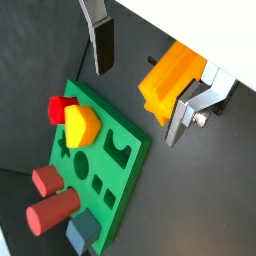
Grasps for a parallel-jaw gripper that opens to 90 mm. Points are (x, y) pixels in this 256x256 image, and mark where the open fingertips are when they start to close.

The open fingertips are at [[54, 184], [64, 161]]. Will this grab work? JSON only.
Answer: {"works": false, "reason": "finger_hits_object"}

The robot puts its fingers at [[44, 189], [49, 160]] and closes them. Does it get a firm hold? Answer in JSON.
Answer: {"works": true}

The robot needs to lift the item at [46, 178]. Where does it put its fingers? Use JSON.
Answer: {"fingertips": [[45, 158], [50, 195]]}

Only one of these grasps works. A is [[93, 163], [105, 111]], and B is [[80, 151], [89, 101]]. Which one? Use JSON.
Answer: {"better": "B", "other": "slips"}

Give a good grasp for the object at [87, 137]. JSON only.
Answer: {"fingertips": [[85, 98], [87, 152]]}

